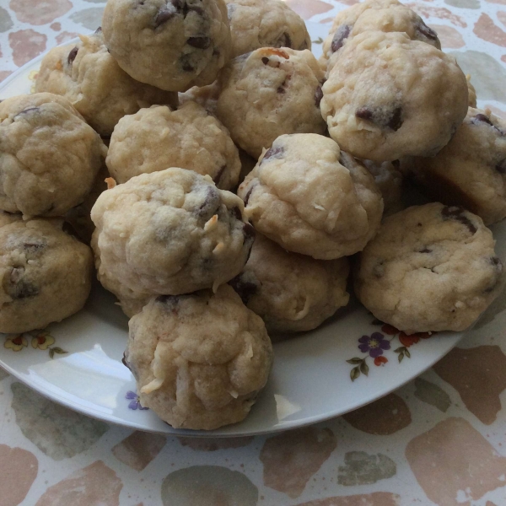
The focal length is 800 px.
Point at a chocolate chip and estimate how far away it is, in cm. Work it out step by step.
Pixel: (382, 116)
Edges: (355, 111), (402, 121)
Size in the image = √((402 - 355)² + (121 - 111)²) = 48 px
Physical size ≈ 1.5 cm
Depth = focal length × physical size / size in the image = 800 × 1.5 / 48 = 25.0 cm
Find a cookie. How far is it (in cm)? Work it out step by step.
Pixel: (170, 234)
Edges: (94, 232), (253, 235)
Size in the image = √((253 - 94)² + (235 - 232)²) = 159 px
Physical size ≈ 4.5 cm
Depth = focal length × physical size / size in the image = 800 × 4.5 / 159 = 22.6 cm
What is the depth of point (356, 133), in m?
0.252
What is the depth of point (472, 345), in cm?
28.7
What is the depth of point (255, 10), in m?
0.298
